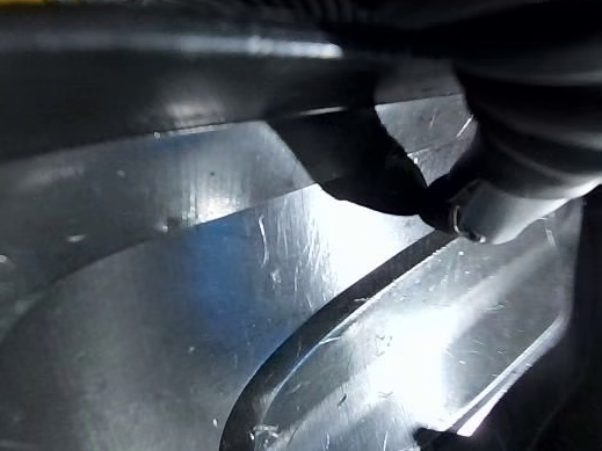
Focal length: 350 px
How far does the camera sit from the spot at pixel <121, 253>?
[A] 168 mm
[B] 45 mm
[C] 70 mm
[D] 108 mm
[C]
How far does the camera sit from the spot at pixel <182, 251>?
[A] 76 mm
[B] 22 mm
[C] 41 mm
[A]
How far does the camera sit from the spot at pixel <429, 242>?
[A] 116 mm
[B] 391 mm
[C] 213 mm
[A]
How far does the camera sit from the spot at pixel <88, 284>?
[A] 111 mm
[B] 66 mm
[B]
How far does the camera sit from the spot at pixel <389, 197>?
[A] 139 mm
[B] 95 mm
[B]
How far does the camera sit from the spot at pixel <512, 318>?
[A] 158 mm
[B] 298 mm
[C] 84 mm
[A]
